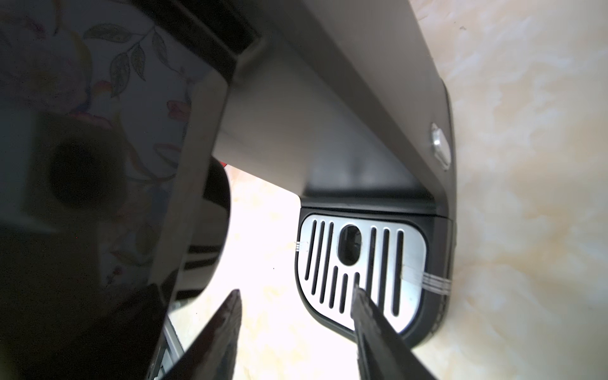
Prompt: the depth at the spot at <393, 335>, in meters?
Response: 0.068 meters

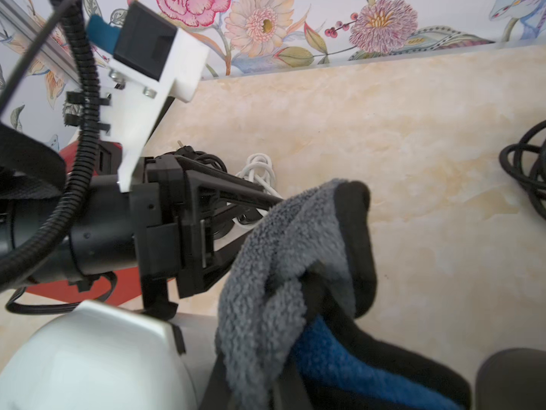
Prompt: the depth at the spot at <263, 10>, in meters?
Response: 0.404 meters

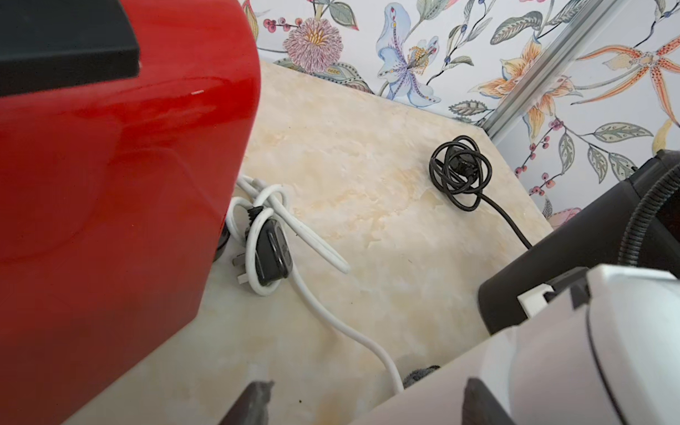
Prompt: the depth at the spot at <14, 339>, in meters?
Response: 0.144 meters

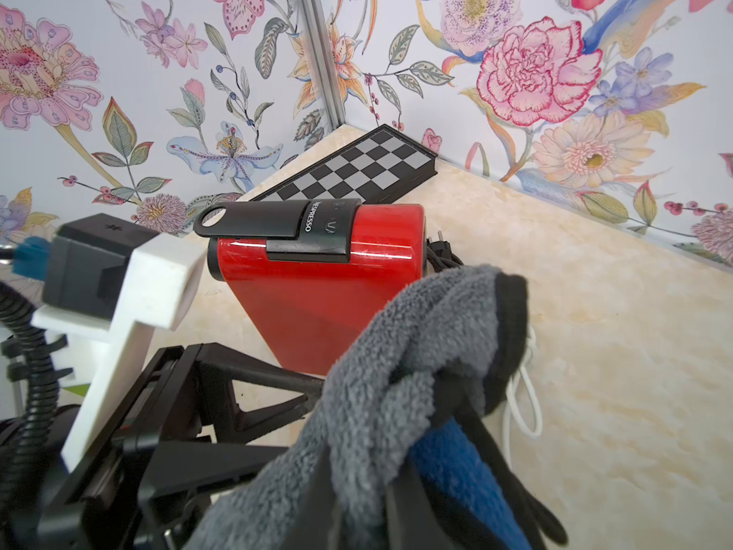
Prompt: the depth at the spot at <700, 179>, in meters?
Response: 0.370 meters

